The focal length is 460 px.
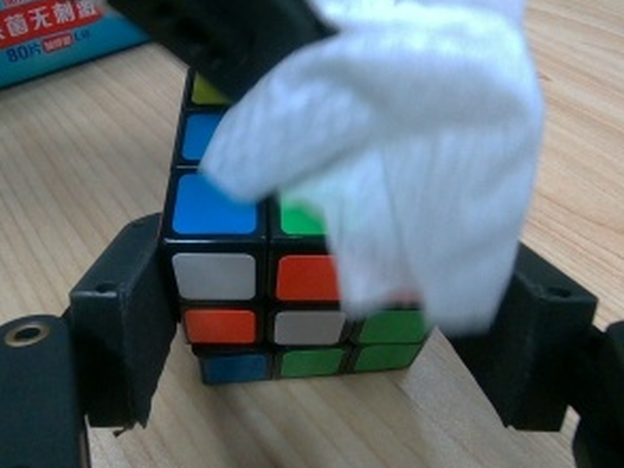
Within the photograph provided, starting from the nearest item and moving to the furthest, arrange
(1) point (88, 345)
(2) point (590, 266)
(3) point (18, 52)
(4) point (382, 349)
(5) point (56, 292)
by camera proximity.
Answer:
1. (1) point (88, 345)
2. (4) point (382, 349)
3. (5) point (56, 292)
4. (2) point (590, 266)
5. (3) point (18, 52)

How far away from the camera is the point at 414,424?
0.383 feet

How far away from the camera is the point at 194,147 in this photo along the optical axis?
3.10 inches

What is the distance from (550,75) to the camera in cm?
22.8

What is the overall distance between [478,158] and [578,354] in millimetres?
32

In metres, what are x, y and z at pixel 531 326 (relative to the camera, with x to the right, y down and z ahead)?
(0.031, 0.013, 0.069)

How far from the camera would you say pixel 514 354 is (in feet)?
0.242

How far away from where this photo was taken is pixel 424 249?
0.072 meters

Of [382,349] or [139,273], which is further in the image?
[382,349]

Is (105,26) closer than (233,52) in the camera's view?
No

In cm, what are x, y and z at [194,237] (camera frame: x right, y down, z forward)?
(-1.7, 0.0, 6.7)

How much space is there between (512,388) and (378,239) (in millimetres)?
31

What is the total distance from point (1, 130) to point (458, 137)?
18.1cm

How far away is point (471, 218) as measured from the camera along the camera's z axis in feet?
0.221

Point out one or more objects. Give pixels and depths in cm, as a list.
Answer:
- wipe (405, 132): 6.7 cm

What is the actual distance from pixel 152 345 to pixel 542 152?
0.563 feet

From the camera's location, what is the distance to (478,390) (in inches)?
4.88

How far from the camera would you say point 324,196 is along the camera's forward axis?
0.068 m
